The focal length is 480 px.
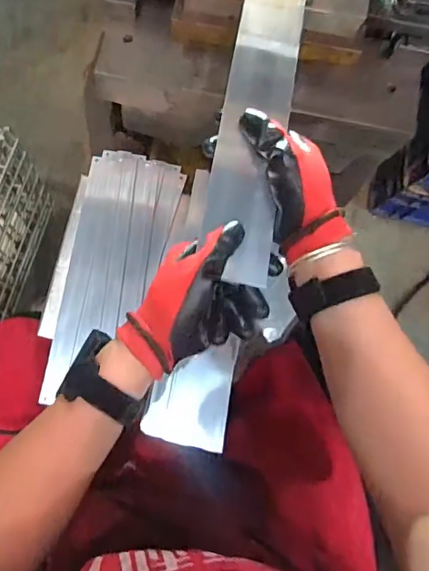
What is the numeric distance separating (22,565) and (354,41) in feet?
1.829

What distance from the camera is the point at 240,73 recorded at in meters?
0.446

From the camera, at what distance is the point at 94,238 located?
608 millimetres

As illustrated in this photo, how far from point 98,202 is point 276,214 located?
286 mm

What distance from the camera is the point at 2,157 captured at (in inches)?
28.79

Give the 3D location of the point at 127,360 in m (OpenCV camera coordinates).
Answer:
(-0.070, 0.056, 0.379)

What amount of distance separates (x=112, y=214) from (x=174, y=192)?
0.091 m

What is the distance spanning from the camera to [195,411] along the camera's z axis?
56.0 cm

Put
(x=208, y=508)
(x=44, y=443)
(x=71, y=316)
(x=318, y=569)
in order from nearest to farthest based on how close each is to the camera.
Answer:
(x=44, y=443) → (x=318, y=569) → (x=208, y=508) → (x=71, y=316)

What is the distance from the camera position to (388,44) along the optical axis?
532mm

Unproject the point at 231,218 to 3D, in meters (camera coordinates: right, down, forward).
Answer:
(0.012, -0.061, 0.422)

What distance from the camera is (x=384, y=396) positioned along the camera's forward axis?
0.387m

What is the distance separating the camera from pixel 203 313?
406 millimetres

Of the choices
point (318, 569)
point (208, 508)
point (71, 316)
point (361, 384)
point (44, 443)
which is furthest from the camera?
point (71, 316)

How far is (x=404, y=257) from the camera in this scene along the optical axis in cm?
120.4

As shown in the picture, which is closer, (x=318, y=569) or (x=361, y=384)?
(x=361, y=384)

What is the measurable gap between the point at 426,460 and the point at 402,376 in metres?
0.054

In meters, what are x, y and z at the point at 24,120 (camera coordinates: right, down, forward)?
(-0.513, -0.447, 1.179)

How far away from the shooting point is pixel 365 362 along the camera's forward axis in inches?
15.59

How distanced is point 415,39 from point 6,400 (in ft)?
2.030

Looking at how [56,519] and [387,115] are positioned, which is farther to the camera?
[387,115]

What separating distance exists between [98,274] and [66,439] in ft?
0.890

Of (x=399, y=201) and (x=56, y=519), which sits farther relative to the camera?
(x=399, y=201)
